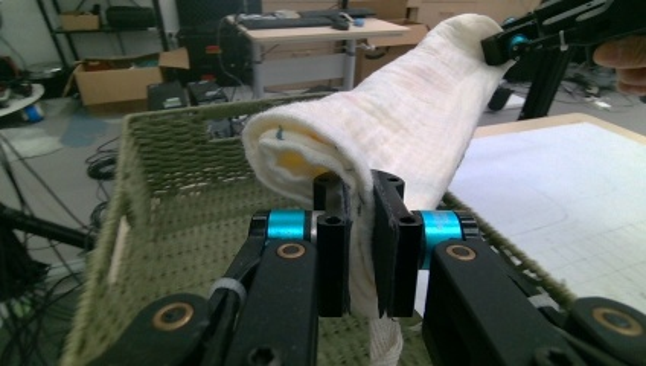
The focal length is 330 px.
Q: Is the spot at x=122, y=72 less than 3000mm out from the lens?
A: yes
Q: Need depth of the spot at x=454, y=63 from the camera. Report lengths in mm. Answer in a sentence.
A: I'd estimate 259mm.
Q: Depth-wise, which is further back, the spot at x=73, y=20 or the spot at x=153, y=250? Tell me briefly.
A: The spot at x=73, y=20, by depth.
